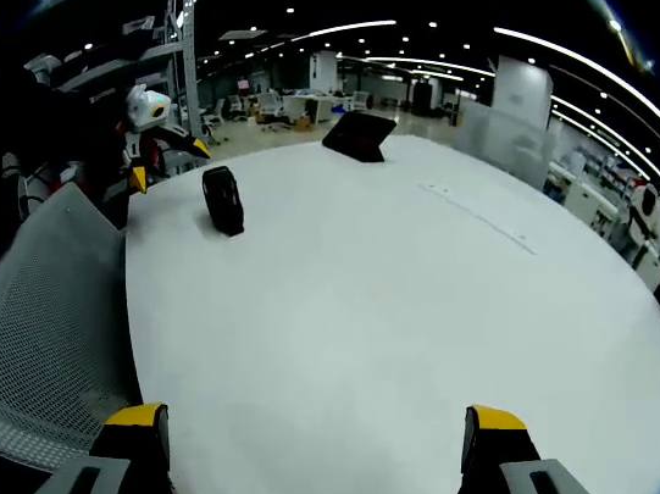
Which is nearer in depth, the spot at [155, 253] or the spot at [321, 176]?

the spot at [155, 253]

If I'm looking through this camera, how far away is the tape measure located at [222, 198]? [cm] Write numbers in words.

thirty-five centimetres

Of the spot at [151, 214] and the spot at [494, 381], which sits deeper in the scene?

the spot at [151, 214]

